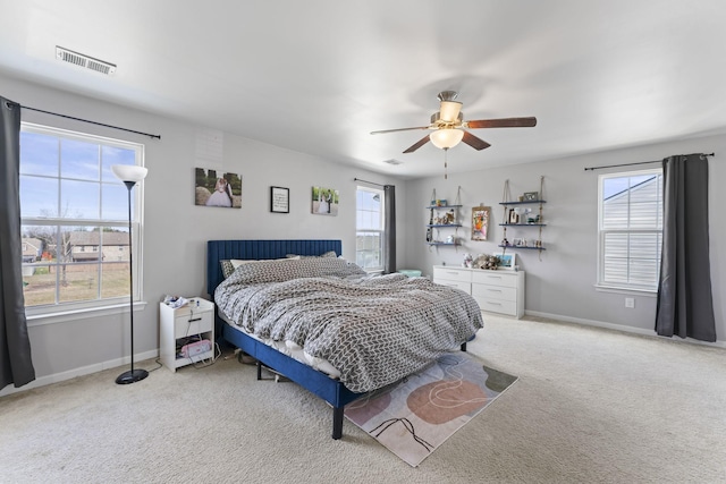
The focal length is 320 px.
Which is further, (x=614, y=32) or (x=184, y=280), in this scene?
(x=184, y=280)

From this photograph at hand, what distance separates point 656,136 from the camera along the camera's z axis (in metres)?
3.57

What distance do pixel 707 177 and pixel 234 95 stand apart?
502cm

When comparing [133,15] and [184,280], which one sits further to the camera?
[184,280]

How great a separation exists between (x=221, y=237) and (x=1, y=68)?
2.05 meters

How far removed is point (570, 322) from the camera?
4508 millimetres

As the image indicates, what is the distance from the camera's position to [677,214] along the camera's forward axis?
3641 mm

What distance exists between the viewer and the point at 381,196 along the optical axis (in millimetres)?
5824

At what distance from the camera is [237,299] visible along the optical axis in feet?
9.62

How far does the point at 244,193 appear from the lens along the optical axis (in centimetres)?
382

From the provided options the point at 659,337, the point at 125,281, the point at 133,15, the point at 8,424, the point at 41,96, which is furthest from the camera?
the point at 659,337

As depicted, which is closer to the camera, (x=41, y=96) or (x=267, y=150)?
(x=41, y=96)

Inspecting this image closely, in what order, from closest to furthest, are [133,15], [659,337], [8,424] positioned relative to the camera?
[133,15], [8,424], [659,337]

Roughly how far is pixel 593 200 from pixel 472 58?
11.3 feet

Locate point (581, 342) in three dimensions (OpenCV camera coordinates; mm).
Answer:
(2514, 1162, 3662)

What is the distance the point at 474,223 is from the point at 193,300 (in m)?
4.35

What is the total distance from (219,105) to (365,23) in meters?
1.74

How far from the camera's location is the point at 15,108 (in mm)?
2311

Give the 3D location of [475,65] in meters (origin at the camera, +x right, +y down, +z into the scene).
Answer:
(0.75, -1.17, 2.10)

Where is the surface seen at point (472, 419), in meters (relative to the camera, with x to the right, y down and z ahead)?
(0.74, 1.20, 2.14)

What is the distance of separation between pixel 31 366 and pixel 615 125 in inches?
218

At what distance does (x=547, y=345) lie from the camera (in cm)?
358

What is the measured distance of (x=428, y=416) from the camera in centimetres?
217
